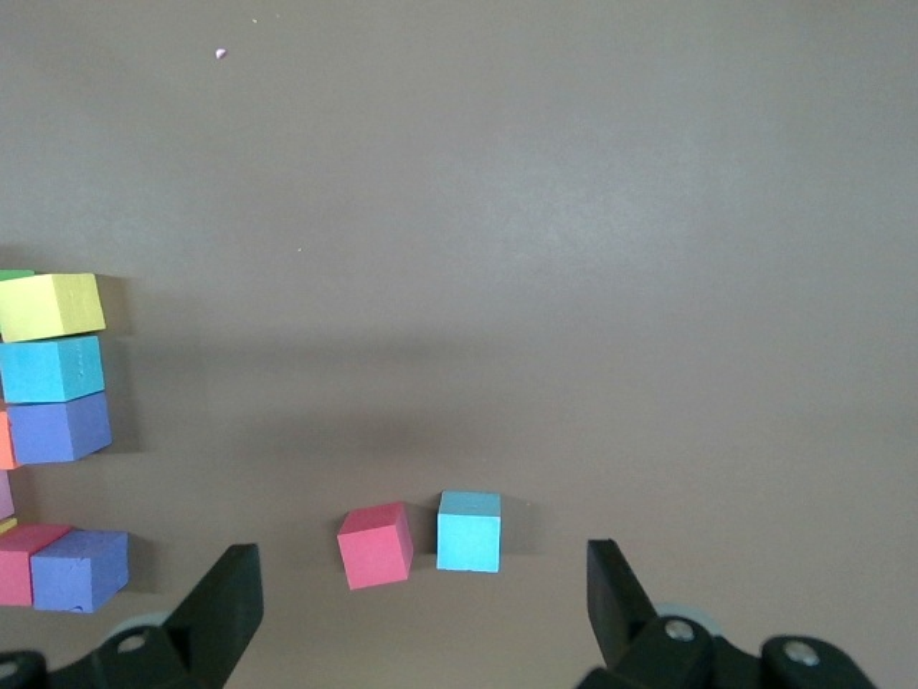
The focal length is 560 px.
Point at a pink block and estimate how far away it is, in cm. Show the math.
Location: (375, 537)
Endpoints: (369, 508), (382, 583)
Size in the image = √((382 − 369)² + (583 − 508)²) = 76 px
Actual size ≈ 7.5 cm
Depth = focal length × actual size ÷ size in the image = 560 × 7.5 ÷ 76 = 55.3 cm
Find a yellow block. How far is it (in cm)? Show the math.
Location: (43, 307)
Endpoints: (46, 274), (53, 336)
Size in the image = √((53 − 46)² + (336 − 274)²) = 62 px
Actual size ≈ 5.8 cm
Depth = focal length × actual size ÷ size in the image = 560 × 5.8 ÷ 62 = 52.4 cm
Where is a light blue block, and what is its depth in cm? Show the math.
Location: (469, 516)
Endpoints: (468, 570), (470, 492)
Size in the image = √((470 − 468)² + (570 − 492)²) = 78 px
Actual size ≈ 7.7 cm
Depth = focal length × actual size ÷ size in the image = 560 × 7.7 ÷ 78 = 55.3 cm
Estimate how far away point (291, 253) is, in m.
0.56
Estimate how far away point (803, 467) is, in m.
0.58
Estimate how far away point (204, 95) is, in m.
0.54
